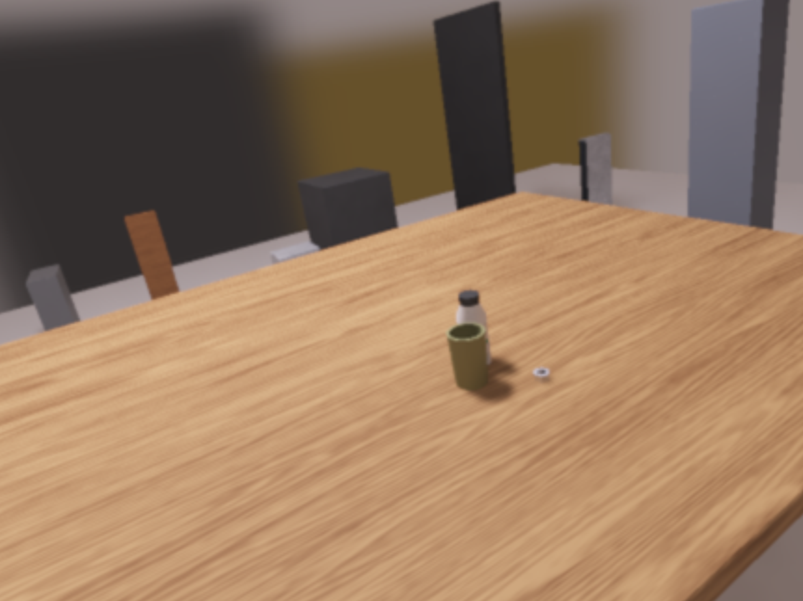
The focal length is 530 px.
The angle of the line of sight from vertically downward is 67°.
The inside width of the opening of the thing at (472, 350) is 4.4 cm.
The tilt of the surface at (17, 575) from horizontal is 0°.
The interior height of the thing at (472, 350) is 7.1 cm.
